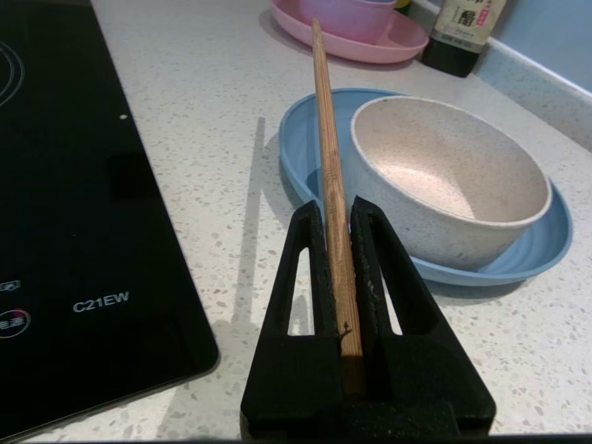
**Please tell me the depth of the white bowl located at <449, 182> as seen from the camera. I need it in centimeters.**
28.3

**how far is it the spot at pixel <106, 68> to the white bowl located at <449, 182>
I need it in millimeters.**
278

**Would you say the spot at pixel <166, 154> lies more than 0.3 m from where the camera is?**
No.

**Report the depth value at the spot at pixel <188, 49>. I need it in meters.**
0.387

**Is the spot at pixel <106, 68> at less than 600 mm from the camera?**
Yes.

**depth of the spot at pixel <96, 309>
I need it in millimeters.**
165

